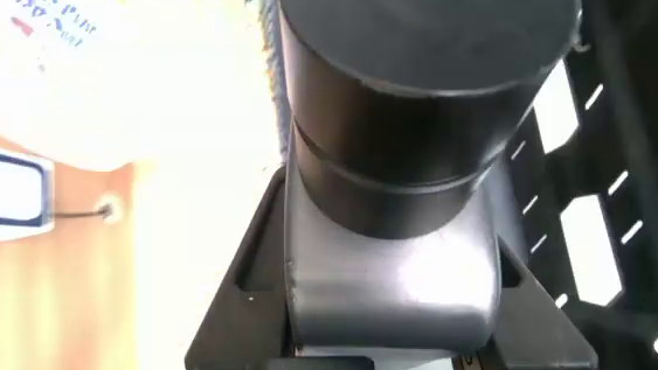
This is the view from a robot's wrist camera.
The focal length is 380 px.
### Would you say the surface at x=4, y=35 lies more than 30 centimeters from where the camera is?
yep

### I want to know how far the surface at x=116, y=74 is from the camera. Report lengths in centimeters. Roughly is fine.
around 60 centimeters

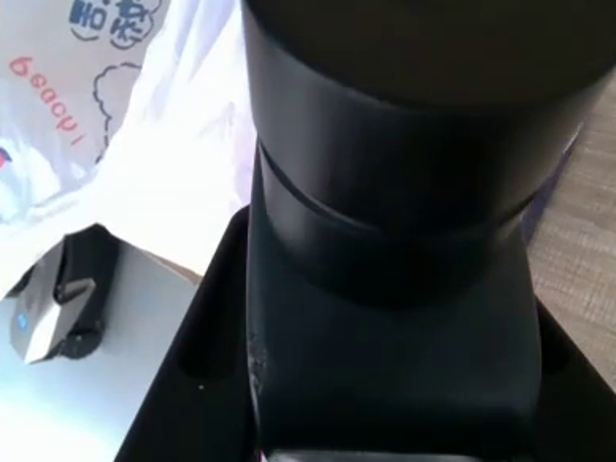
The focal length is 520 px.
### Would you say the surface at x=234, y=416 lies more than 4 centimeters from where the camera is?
yep

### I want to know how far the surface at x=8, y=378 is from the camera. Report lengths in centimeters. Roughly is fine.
around 206 centimeters

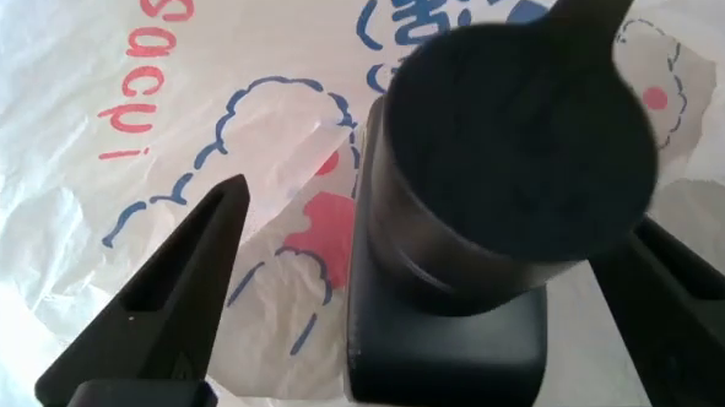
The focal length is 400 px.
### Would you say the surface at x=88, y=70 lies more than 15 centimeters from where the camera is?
nope

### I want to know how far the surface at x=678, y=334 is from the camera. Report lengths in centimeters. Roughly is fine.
around 7 centimeters

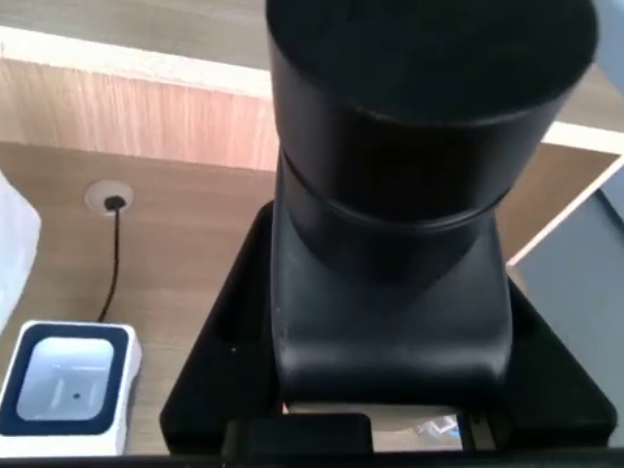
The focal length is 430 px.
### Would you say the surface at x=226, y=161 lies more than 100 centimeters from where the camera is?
nope

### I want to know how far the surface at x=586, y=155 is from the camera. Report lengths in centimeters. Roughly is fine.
around 49 centimeters

